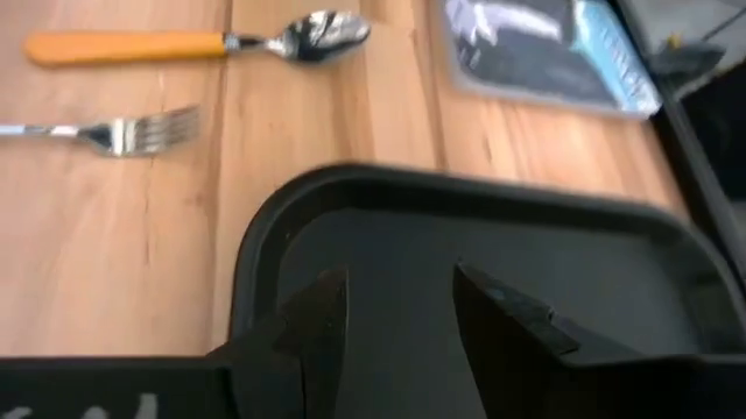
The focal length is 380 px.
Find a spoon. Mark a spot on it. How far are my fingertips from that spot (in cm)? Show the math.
Where the fingertips would meet: at (407, 274), depth ~ 10.9 cm
Spoon: at (330, 33), depth ~ 25.2 cm
Ahead = object depth - fingertip depth = 25.2 - 10.9 = 14.3 cm
Right of the fingertips ~ -3.8 cm
Down from the fingertips ~ -13.8 cm
Total distance = sqrt(ahead**2 + right**2 + down**2) = sqrt(14.3**2 + (-3.8)**2 + (-13.8)**2) = 20.2 cm
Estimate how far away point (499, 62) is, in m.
0.308
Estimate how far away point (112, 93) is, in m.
0.202
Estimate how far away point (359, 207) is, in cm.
22.2
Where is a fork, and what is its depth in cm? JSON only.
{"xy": [128, 137], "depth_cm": 19.5}
